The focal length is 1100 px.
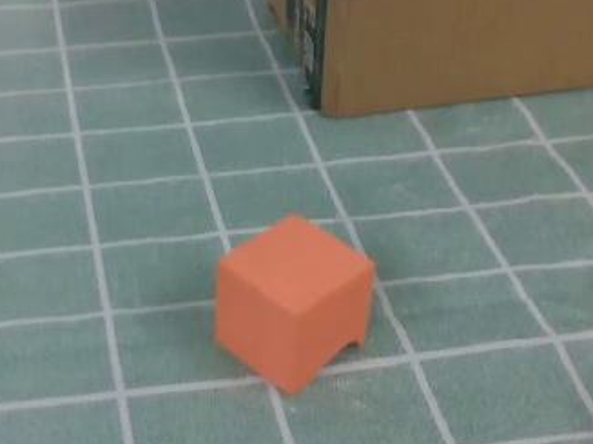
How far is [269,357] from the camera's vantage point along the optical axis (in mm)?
347

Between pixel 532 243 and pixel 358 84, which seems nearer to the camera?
pixel 532 243

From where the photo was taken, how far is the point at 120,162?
0.45m

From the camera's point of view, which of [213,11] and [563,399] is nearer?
[563,399]

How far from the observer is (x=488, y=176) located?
455 millimetres

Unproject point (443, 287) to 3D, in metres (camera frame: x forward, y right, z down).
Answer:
(0.397, 0.052, 0.023)

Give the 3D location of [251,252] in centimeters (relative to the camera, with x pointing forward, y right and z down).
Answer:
(34.6, -1.4, 1.0)

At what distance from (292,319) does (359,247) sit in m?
0.09

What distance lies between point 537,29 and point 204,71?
146 millimetres

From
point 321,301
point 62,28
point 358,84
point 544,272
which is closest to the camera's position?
point 321,301

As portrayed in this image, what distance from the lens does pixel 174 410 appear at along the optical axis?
0.34 meters

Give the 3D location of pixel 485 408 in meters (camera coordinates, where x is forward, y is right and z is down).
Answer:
(0.348, 0.059, 0.059)

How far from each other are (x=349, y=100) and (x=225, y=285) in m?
0.16

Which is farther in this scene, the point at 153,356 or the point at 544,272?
the point at 544,272

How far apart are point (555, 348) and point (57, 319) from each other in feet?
0.55

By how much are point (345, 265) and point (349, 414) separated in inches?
1.83

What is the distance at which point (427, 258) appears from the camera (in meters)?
0.41

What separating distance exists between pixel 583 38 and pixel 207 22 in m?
0.18

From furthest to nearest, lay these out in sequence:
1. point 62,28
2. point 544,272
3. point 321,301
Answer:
point 62,28 > point 544,272 > point 321,301

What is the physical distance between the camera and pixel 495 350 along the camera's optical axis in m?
0.37

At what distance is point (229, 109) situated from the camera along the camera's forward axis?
1.613ft

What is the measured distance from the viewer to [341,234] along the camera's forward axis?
0.42 meters

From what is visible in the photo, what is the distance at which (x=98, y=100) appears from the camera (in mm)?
494
